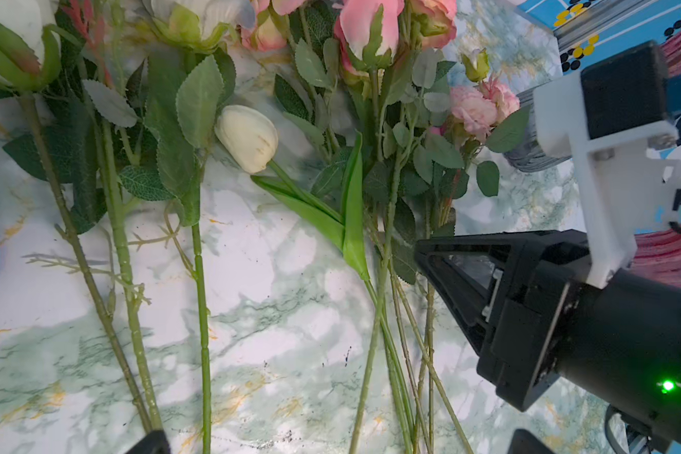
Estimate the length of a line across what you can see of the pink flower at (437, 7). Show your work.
True span: about 3.4 cm
Endpoints: (414, 15), (455, 2)
Span in the image = sqrt((455 - 414)^2 + (15 - 2)^2) = 43 px
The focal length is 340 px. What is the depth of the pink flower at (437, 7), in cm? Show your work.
Distance = focal length * true span / span in the image = 340 * 3.4 / 43 = 26.9 cm
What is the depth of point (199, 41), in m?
0.228
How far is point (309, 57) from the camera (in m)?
0.265
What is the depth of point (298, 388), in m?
0.268
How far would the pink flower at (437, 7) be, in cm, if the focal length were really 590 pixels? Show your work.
Distance = focal length * true span / span in the image = 590 * 3.4 / 43 = 46.7 cm
